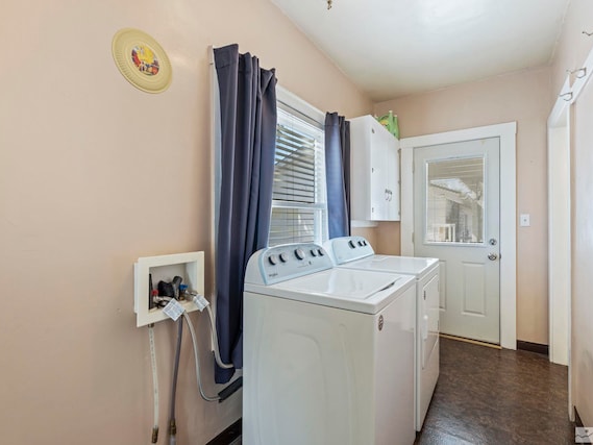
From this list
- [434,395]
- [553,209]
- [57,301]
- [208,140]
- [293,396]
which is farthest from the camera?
[553,209]

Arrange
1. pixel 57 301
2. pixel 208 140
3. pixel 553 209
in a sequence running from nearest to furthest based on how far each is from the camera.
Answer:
pixel 57 301, pixel 208 140, pixel 553 209

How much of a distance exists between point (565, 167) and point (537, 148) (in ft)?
0.97

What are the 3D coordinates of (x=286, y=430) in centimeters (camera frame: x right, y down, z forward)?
(-4, 90, 124)

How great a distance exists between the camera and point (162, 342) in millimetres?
1262

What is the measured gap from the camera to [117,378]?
1116 millimetres

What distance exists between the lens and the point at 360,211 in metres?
2.48

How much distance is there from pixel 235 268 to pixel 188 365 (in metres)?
0.48

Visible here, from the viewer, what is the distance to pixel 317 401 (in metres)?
1.15

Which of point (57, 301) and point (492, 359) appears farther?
point (492, 359)

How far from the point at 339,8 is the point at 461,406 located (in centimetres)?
271

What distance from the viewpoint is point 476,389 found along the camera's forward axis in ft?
6.58

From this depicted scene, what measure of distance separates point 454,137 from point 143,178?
2873 mm

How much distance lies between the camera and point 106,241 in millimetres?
1087

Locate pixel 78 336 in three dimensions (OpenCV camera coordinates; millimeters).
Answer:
(-751, 392, 1016)

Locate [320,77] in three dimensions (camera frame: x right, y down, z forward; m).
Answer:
(0.20, -1.17, 2.31)

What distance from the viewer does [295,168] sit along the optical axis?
2.16m

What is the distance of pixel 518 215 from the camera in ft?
8.52

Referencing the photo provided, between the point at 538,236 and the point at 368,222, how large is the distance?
1.51 metres

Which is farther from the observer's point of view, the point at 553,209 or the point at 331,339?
the point at 553,209

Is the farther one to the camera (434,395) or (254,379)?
(434,395)

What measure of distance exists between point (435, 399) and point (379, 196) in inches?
63.6

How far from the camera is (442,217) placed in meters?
2.98
